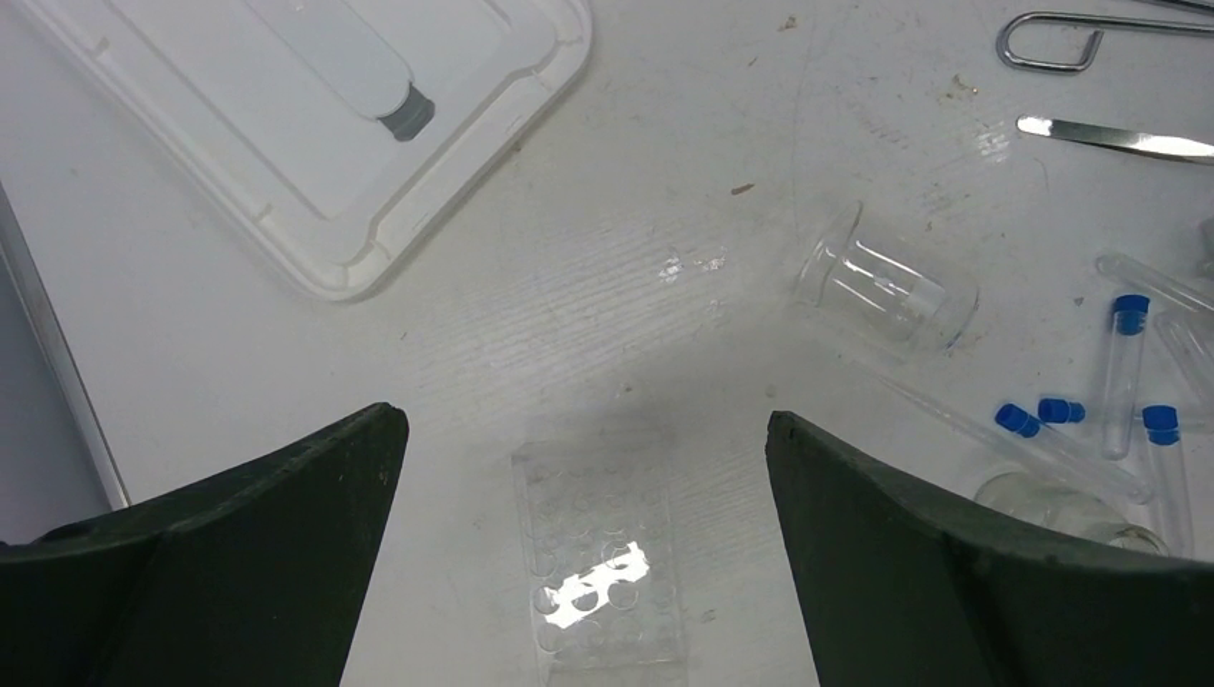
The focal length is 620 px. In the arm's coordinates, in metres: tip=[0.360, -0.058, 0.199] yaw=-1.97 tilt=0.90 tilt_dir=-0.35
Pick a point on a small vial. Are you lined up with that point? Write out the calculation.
Small vial: pixel (1127, 337)
Going straight down, the gripper lands at: (618, 388)
Offset right in the picture ≈ 0.265 m
Offset up in the picture ≈ 0.029 m
Picture right, in the arm's axes = (cos(yaw), sin(yaw)) = (cos(-1.97), sin(-1.97)) = (-0.389, -0.921)
Picture up, in the arm's axes = (-sin(yaw), cos(yaw)) = (0.921, -0.389)
Move = offset right * picture right + offset up * picture up = 0.265 * (-0.389, -0.921) + 0.029 * (0.921, -0.389) = (-0.076, -0.255) m
New position = tip + move = (0.360, -0.058) + (-0.076, -0.255) = (0.284, -0.313) m
Length of the move = sqrt((-0.076)^2 + (-0.255)^2) = 0.266 m
Lined up (within 0.02 m)? 0.266 >= 0.02, so no
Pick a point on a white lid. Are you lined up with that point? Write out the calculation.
White lid: pixel (279, 89)
Going straight down, the gripper lands at: (618, 388)
Offset right in the picture ≈ -0.192 m
Offset up in the picture ≈ 0.167 m
Picture right, in the arm's axes = (cos(yaw), sin(yaw)) = (cos(-1.97), sin(-1.97)) = (-0.389, -0.921)
Picture up, in the arm's axes = (-sin(yaw), cos(yaw)) = (0.921, -0.389)
Move = offset right * picture right + offset up * picture up = -0.192 * (-0.389, -0.921) + 0.167 * (0.921, -0.389) = (0.228, 0.112) m
New position = tip + move = (0.360, -0.058) + (0.228, 0.112) = (0.588, 0.054) m
Length of the move = sqrt(0.228^2 + 0.112^2) = 0.254 m
Lined up (within 0.02 m)? 0.254 >= 0.02, so no
